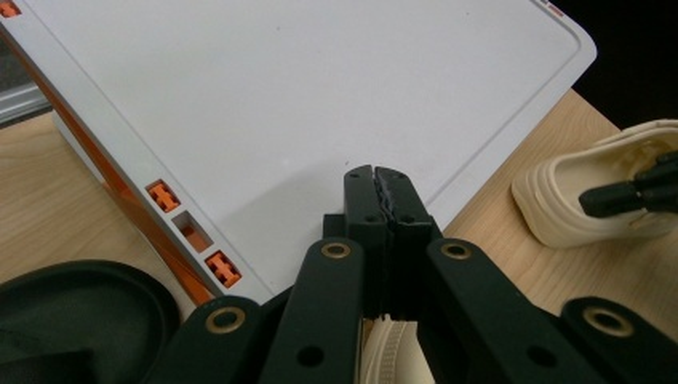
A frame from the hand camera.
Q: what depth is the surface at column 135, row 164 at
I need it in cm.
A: Seen from the camera, the surface at column 135, row 164 lies at a depth of 9.7 cm.
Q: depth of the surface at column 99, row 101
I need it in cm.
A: The photo places the surface at column 99, row 101 at a depth of 10.3 cm.
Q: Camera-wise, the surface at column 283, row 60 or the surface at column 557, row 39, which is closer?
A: Of the surface at column 557, row 39 and the surface at column 283, row 60, the one nearer the lens is the surface at column 283, row 60.
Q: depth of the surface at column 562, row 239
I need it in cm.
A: The z-distance from the camera to the surface at column 562, row 239 is 32.4 cm.
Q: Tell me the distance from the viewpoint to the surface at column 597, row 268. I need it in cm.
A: The surface at column 597, row 268 appears at a camera distance of 34.9 cm.
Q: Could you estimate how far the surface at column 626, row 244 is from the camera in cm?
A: Along the camera's viewing axis, the surface at column 626, row 244 is 37.6 cm out.
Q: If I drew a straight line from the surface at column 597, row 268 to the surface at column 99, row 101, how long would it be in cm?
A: The distance of the surface at column 597, row 268 from the surface at column 99, row 101 is about 42.9 cm.
